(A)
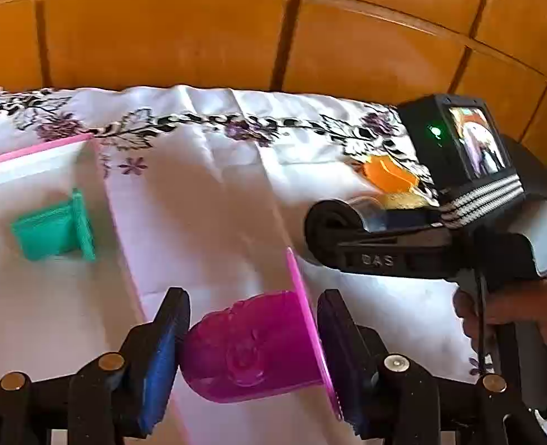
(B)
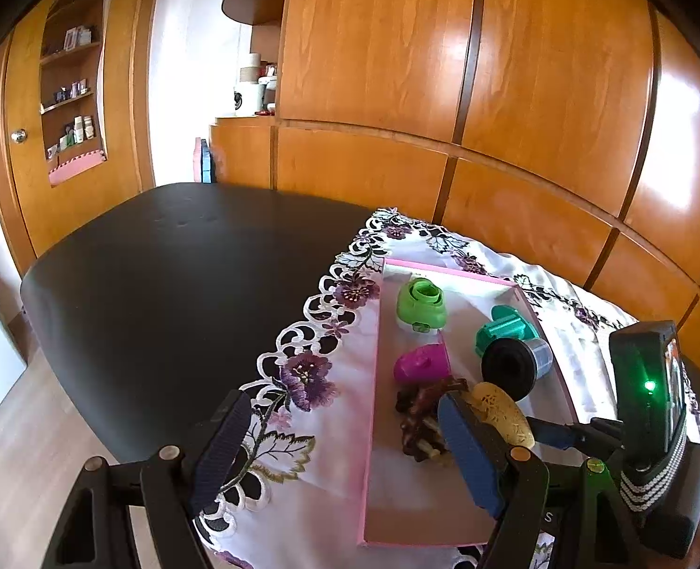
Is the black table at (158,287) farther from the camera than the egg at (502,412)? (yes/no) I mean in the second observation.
Yes.
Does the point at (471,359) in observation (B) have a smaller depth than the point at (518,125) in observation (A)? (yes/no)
Yes.
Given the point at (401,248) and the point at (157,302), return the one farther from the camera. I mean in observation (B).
point at (401,248)
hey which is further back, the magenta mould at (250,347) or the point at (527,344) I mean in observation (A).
point at (527,344)
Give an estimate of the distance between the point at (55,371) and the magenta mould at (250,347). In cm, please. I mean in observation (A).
16.0
